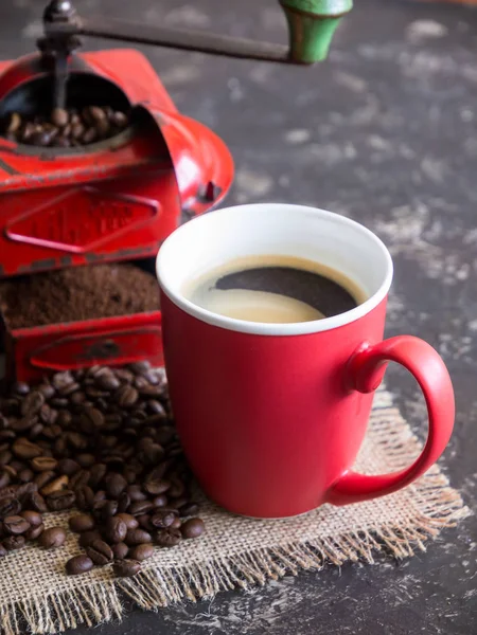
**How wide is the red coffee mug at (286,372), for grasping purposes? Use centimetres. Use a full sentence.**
Measured across, the red coffee mug at (286,372) comes to 9.8 cm.

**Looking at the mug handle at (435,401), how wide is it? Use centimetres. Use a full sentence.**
The estimated width of the mug handle at (435,401) is 3.8 cm.

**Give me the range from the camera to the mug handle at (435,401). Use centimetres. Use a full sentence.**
In camera coordinates, the mug handle at (435,401) has a depth of 48.2 cm.

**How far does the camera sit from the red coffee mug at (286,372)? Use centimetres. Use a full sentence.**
The camera sees the red coffee mug at (286,372) at a depth of 49.0 cm.

